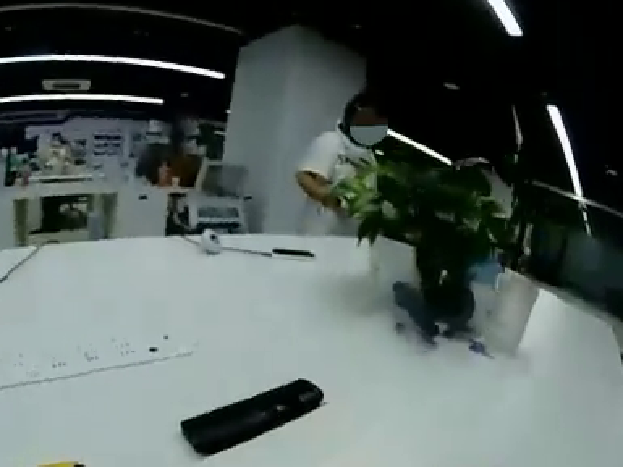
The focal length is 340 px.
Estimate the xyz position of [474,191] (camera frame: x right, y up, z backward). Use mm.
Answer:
(323, 94, -623)

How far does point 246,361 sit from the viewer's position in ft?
1.268

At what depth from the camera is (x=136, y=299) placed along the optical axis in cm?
49.1

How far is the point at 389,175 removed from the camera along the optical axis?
0.662 m

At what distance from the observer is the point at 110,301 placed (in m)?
0.468

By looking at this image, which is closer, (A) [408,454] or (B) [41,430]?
(B) [41,430]

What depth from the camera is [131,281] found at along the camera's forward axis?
55.9 centimetres

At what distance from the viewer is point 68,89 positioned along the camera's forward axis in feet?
10.023

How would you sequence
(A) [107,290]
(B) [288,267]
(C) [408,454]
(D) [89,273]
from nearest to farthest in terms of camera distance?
(C) [408,454]
(A) [107,290]
(D) [89,273]
(B) [288,267]

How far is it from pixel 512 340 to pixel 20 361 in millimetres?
791

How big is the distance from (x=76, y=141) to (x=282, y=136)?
239.5 centimetres

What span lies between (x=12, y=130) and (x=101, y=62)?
1.321m

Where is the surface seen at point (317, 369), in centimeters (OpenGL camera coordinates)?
(1.1, -16.6, -39.9)

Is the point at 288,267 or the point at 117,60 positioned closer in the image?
the point at 288,267

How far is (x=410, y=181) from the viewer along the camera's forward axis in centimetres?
64.4

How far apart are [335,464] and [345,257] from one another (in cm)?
76.5

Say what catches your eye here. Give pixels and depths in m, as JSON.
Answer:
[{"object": "remote", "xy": [250, 416], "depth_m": 0.272}]

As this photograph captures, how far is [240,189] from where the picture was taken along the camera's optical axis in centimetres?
297.3
